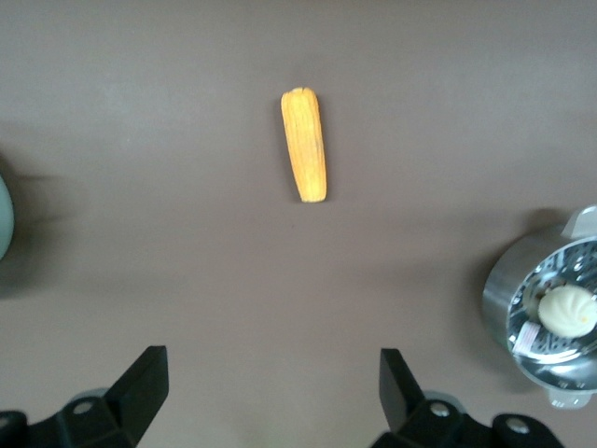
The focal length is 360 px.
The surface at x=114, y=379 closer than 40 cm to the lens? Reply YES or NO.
NO
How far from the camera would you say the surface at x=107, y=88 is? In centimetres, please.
51.3 cm
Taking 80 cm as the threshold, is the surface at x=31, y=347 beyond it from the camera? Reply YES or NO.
NO
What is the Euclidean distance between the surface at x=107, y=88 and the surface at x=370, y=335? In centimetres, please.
54.9 cm
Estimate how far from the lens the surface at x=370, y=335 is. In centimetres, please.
59.1 cm
